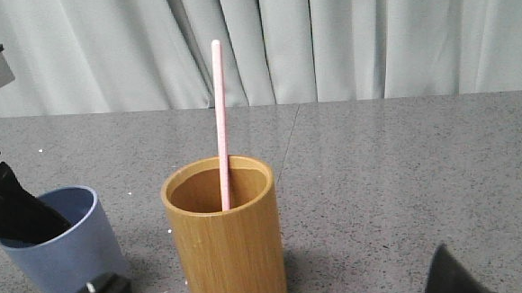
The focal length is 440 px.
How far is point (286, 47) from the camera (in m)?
0.70
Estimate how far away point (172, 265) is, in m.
0.45
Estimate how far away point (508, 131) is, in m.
0.58
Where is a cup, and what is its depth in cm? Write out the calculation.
Position in the image: (229, 251)
Opposite edges: (179, 257), (281, 244)
Size in the image = √((281 - 179)² + (257 - 244)²) = 103 px
Physical size ≈ 7.6 cm
Depth = focal length × physical size / size in the image = 440 × 7.6 / 103 = 32.5 cm
